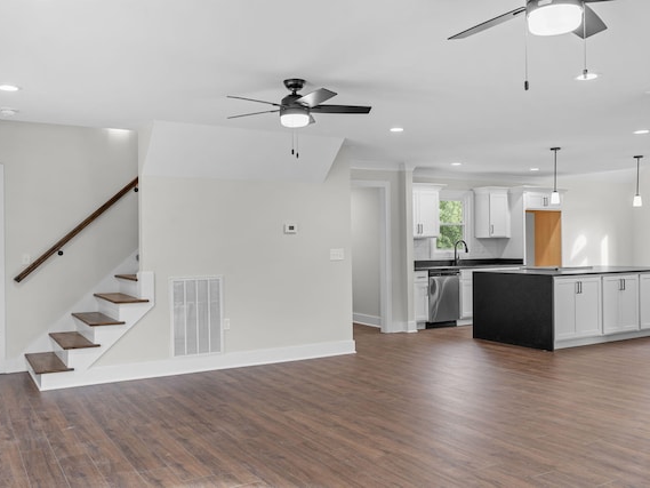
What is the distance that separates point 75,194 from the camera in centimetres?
633

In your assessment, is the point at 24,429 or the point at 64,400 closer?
the point at 24,429

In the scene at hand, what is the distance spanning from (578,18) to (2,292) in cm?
573

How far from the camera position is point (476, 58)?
3859 mm

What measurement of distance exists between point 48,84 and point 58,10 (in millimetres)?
1512

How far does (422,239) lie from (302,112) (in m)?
5.92

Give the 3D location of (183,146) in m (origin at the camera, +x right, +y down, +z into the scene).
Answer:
(-1.41, -0.96, 5.79)

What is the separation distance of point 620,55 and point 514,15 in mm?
1723

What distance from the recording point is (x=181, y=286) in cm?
607

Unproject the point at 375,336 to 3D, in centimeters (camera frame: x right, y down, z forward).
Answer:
(71, 131, 830)

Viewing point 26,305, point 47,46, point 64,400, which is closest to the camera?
point 47,46

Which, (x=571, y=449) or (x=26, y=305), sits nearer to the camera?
(x=571, y=449)

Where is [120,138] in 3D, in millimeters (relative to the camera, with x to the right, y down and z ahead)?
(-2329, -1197, 6640)

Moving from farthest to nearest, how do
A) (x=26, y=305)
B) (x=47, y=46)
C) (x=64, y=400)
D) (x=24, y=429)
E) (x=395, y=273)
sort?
(x=395, y=273) → (x=26, y=305) → (x=64, y=400) → (x=24, y=429) → (x=47, y=46)

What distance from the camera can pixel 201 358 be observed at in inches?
241

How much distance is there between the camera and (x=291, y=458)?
3.53 meters

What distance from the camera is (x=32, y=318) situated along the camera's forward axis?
605 centimetres

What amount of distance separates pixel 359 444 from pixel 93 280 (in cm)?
397

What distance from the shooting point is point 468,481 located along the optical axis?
3.14 meters

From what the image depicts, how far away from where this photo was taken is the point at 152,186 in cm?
591

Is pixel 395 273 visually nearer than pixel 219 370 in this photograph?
No

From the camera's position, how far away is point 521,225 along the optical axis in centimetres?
1026

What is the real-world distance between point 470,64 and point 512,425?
2.52 metres
